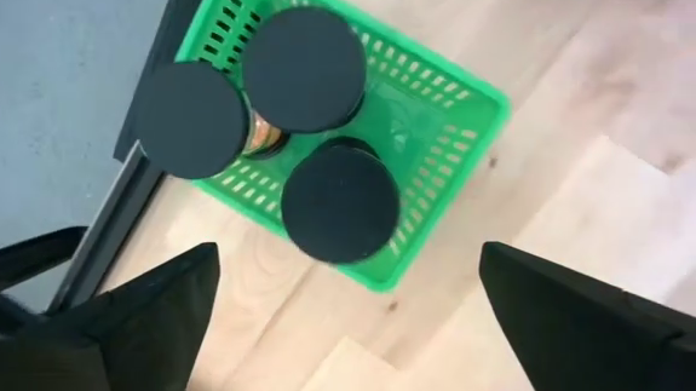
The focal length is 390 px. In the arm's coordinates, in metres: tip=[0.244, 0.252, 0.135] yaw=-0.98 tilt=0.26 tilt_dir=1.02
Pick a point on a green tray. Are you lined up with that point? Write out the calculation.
Green tray: at (433, 115)
Spot straight below the gripper: (350, 229)
Gap right in the image: about 0.048 m
Gap up in the image: about 0.048 m
Image right, in the arm's axes = (cos(yaw), sin(yaw)) = (cos(-0.98), sin(-0.98)) = (0.557, -0.830)
Image up, in the arm's axes = (-sin(yaw), cos(yaw)) = (0.830, 0.557)
Move = gap right * image right + gap up * image up = 0.048 * (0.557, -0.830) + 0.048 * (0.830, 0.557) = (0.067, -0.013) m
New position = tip + move = (0.244, 0.252) + (0.067, -0.013) = (0.311, 0.239) m
Length of the move = sqrt(0.067^2 + (-0.013)^2) = 0.068 m
Lined up (within 0.02 m)? 0.068 >= 0.02, so no
